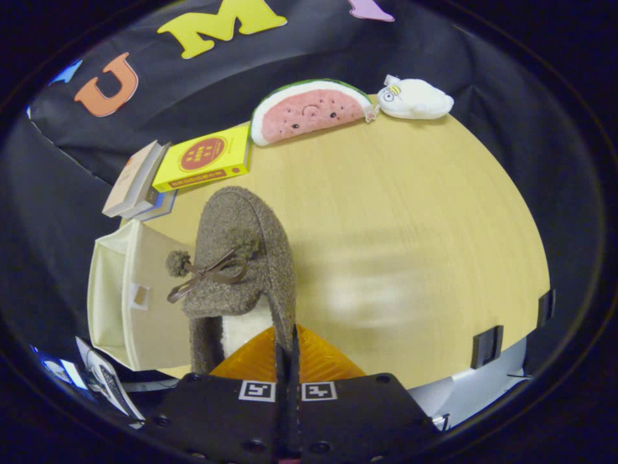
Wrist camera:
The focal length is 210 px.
the point at (372,99) observed depth ... 487 millimeters.
the wooden table at (406,225) depth estimate ... 322 millimeters.
estimated depth of the white plush at (416,99) ... 334 millimeters.
the watermelon plush at (309,109) range from camera ... 388 millimeters.
